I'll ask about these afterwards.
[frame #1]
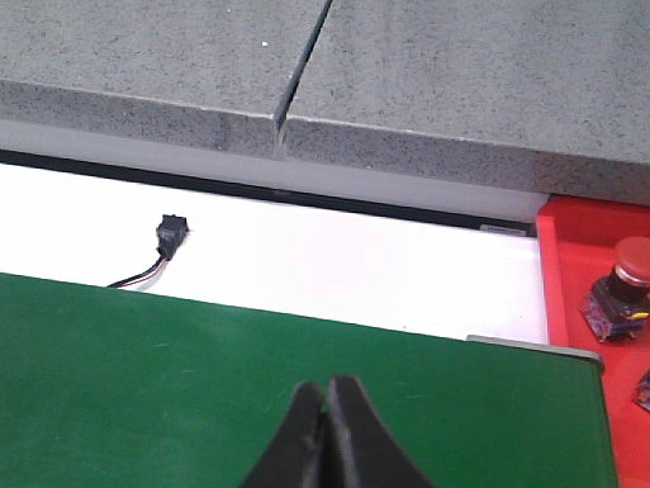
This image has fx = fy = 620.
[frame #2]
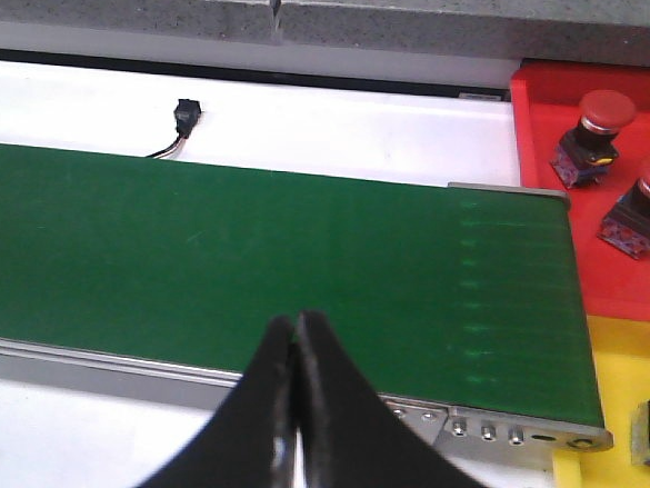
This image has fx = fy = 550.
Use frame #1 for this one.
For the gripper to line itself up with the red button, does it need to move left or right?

right

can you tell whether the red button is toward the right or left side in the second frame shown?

right

